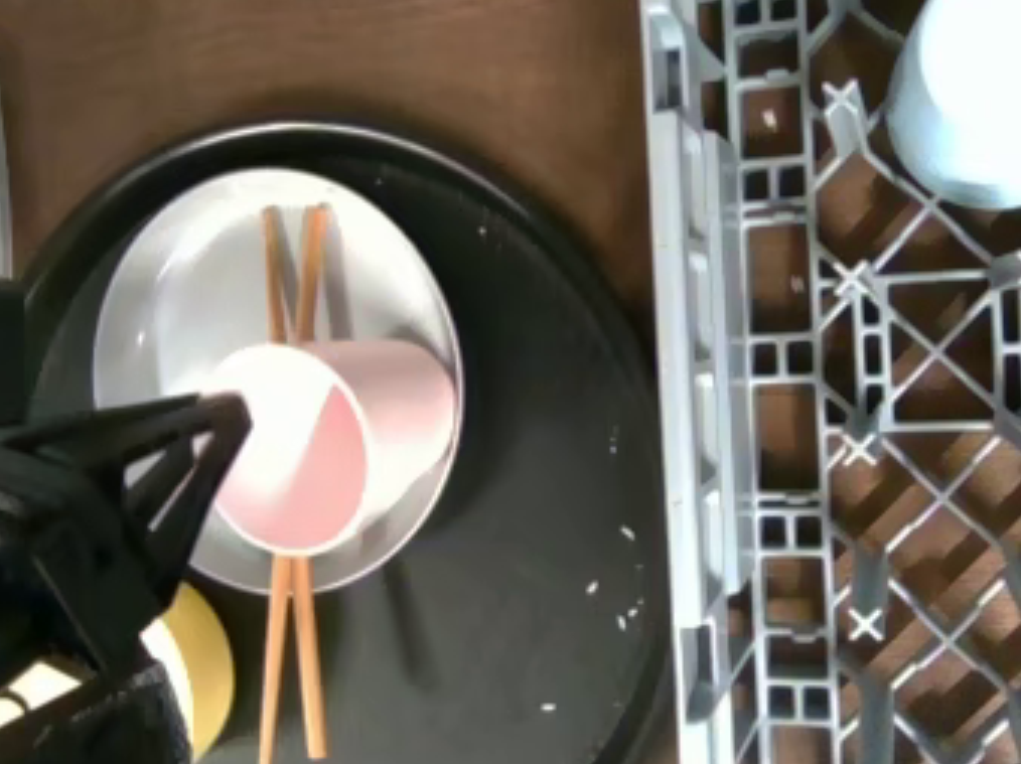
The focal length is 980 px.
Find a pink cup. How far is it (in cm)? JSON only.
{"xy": [354, 400], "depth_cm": 35.7}
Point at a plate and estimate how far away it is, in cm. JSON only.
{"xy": [185, 312], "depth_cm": 45.8}
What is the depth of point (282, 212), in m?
0.442
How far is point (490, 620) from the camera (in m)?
0.428
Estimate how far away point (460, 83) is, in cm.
42.8
